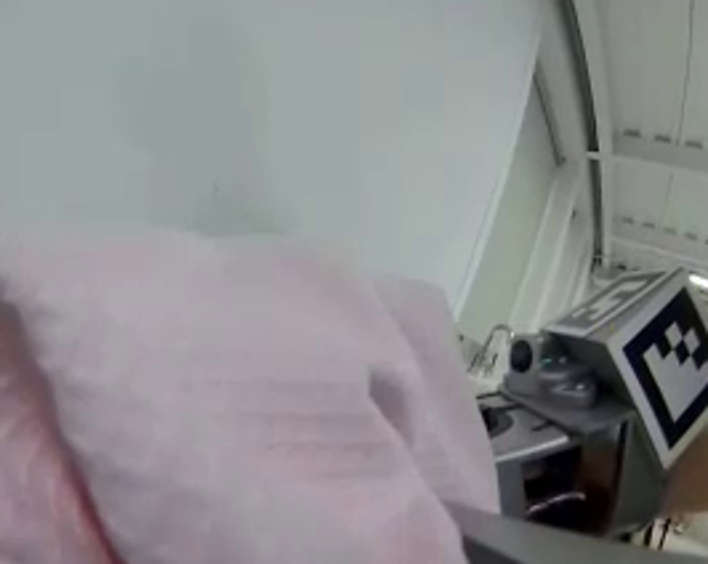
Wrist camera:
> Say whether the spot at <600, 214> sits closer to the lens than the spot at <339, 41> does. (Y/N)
N.
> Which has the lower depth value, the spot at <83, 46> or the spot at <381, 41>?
spot at <83, 46>
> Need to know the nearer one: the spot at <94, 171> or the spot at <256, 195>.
spot at <94, 171>
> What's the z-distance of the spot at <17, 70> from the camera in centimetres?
34.5
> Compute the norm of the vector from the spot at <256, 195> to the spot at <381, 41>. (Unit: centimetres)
49.5
